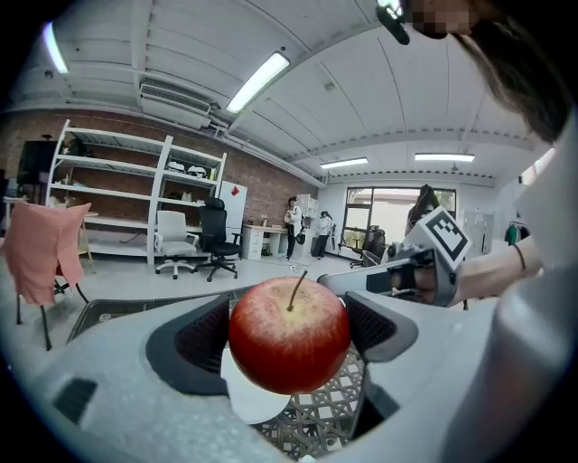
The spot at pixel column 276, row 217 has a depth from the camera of 13 feet.
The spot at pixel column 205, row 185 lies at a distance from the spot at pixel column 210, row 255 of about 4 feet.
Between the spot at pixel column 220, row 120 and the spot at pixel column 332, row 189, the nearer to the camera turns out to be the spot at pixel column 220, row 120.
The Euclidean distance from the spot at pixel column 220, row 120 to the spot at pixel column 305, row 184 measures 11 feet.
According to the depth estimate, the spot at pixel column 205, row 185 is 8 feet from the camera.
